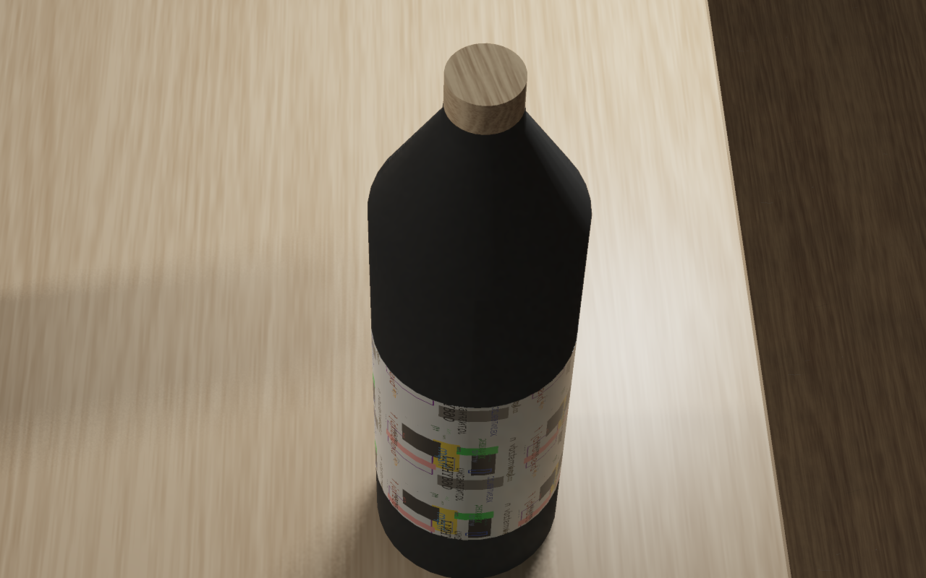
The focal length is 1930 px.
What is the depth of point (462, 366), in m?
0.766
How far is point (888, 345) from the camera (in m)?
2.013
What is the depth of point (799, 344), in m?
2.011
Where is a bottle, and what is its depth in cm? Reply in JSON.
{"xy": [474, 323], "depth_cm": 74.1}
